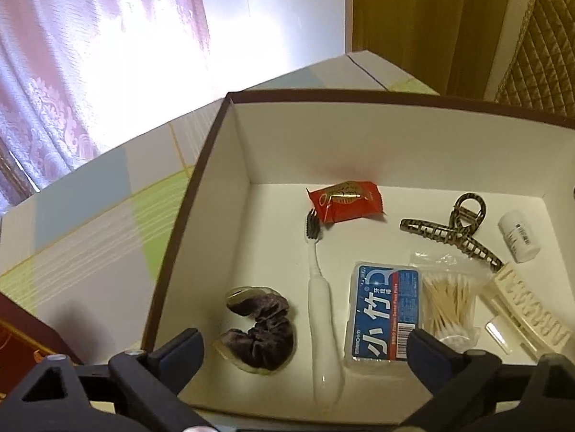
How much jaw opening does the red snack packet at 344,201 require? (Unit: cm) Answer in JSON. Answer: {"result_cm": 3.4}
distance from the red snack packet at 344,201 to the small brush at 326,359? (Unit: cm) Answer in JSON. Answer: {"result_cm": 14.2}
Identify whichever of the small brush at 326,359 and the red snack packet at 344,201 lies farther from the camera. Answer in JSON. Answer: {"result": "red snack packet"}
